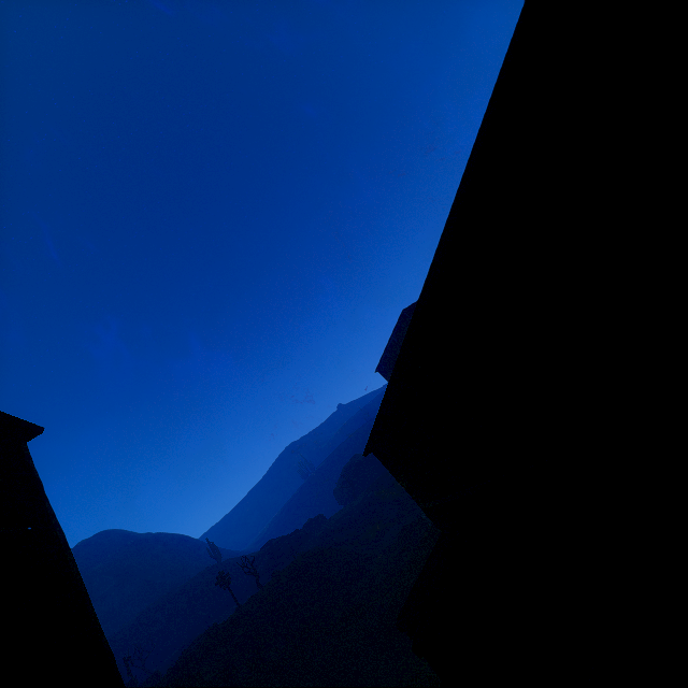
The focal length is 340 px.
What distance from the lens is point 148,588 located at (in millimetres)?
52344

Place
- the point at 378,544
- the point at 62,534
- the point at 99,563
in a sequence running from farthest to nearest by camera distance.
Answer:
1. the point at 99,563
2. the point at 378,544
3. the point at 62,534

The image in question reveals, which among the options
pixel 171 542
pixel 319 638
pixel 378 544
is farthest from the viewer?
pixel 171 542

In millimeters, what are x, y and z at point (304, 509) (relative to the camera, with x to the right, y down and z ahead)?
(-8897, 37416, 78000)

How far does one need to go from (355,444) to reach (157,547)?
142 ft

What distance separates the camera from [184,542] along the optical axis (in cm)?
7044

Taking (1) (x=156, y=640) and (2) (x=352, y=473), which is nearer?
(1) (x=156, y=640)

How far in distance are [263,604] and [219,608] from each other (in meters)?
24.3

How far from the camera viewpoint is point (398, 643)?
17.0m

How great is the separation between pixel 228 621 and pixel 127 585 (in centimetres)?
4119

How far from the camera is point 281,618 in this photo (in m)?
22.8

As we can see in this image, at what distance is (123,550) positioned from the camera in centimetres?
6400

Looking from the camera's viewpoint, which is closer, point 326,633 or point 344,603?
point 326,633

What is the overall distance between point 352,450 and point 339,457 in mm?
3619

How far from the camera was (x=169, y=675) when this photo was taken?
2200cm

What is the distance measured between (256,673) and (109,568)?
2194 inches

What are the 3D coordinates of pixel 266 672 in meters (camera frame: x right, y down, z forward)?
(-4.23, 17.84, 18.69)

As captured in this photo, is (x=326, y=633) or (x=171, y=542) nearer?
(x=326, y=633)

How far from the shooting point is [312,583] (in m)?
26.7

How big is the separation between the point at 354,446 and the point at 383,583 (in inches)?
2249

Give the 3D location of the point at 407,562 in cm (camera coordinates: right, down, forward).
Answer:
(395, 1352, 2127)

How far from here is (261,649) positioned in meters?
20.2

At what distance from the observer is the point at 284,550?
42156mm
